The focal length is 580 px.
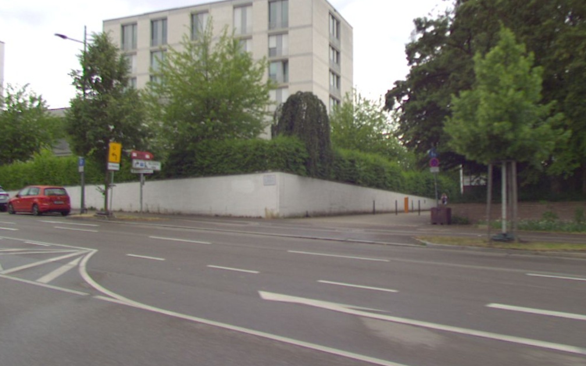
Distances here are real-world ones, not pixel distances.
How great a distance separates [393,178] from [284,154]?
1878 centimetres

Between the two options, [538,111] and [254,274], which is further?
[538,111]

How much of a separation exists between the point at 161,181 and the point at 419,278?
26618 mm

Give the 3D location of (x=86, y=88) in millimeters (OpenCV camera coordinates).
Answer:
(-10133, -4536, 28781)

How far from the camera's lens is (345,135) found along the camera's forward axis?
51.4m

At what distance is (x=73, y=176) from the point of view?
40439 millimetres

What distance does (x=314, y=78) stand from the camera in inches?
2866

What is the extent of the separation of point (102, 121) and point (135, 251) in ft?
54.4

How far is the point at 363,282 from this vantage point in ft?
32.3

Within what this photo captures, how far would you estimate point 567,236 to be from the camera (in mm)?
20042

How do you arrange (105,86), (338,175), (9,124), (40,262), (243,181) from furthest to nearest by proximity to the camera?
(9,124) → (338,175) → (243,181) → (105,86) → (40,262)

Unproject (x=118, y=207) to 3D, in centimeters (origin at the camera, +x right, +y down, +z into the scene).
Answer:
(-1103, 151, 3682)

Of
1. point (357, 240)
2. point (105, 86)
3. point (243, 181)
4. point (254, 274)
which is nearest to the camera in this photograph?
point (254, 274)

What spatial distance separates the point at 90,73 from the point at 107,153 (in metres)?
4.66

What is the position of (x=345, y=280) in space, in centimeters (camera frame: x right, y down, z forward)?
(92, 167, 1016)

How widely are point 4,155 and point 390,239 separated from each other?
131 feet

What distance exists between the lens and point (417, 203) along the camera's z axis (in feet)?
175

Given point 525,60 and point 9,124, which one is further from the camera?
point 9,124

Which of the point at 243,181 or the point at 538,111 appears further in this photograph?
the point at 243,181

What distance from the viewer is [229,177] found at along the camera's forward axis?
31.0 metres

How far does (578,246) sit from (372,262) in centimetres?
646

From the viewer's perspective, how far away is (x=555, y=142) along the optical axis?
1523 cm

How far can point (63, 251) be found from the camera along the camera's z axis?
15.3 metres
